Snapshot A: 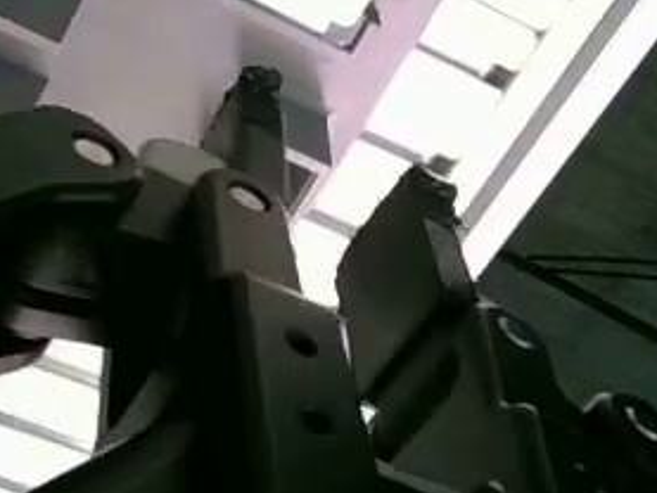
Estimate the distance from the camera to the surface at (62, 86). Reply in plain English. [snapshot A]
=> 32.7cm or so.
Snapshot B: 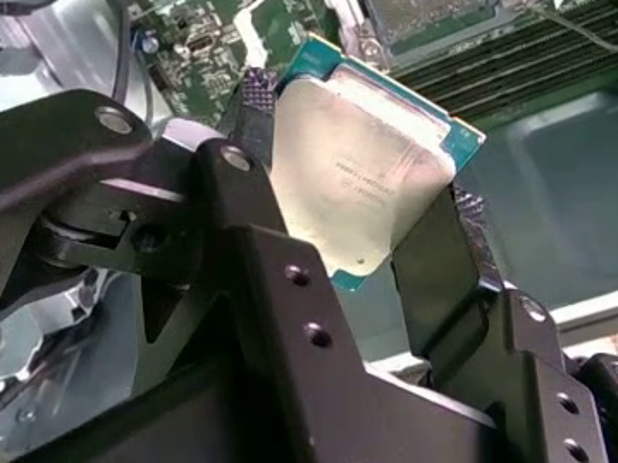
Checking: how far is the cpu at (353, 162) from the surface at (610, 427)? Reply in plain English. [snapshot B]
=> Roughly 6.9cm.
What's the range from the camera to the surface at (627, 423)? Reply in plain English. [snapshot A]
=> 11.7cm from the camera.
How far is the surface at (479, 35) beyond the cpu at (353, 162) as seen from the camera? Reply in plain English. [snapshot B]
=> Just about 18.7cm.
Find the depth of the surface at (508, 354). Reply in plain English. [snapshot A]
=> Maybe 11.9cm.
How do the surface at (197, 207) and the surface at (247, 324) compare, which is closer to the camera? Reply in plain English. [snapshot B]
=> Pretty sure it's the surface at (247, 324).
